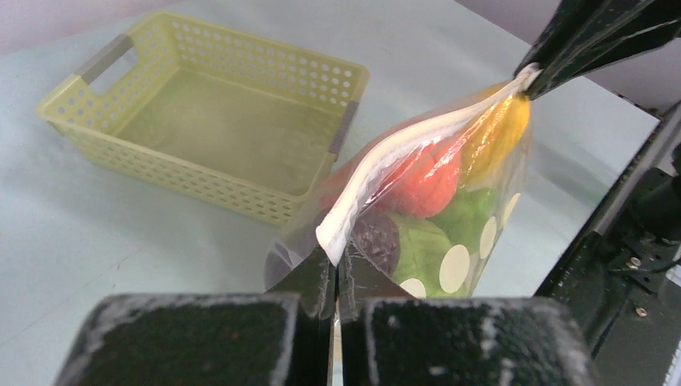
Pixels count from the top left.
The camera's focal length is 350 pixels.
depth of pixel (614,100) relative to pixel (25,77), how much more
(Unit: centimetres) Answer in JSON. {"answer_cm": 11}
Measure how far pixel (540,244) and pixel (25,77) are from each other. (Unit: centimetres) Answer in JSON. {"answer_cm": 70}
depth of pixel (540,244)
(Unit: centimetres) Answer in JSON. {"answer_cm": 41}
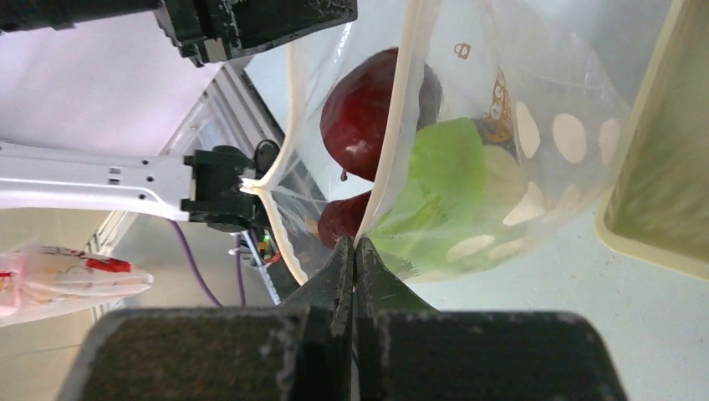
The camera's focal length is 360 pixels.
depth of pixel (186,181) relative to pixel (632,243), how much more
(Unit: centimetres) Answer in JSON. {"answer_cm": 14}
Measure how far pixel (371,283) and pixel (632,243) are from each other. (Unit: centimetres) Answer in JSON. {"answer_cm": 21}
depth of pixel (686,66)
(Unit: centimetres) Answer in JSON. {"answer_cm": 29}
